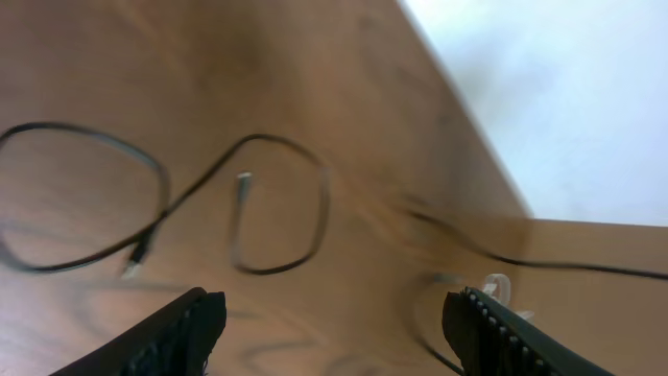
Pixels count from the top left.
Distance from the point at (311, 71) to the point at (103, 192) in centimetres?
Approx. 27.7cm.
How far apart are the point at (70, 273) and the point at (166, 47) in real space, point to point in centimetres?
Approx. 22.2cm.
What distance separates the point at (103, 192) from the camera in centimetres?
Approx. 29.8cm.
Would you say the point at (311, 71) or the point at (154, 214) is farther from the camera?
The point at (311, 71).
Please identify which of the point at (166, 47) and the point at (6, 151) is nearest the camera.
The point at (6, 151).
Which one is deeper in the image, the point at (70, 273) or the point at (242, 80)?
The point at (242, 80).
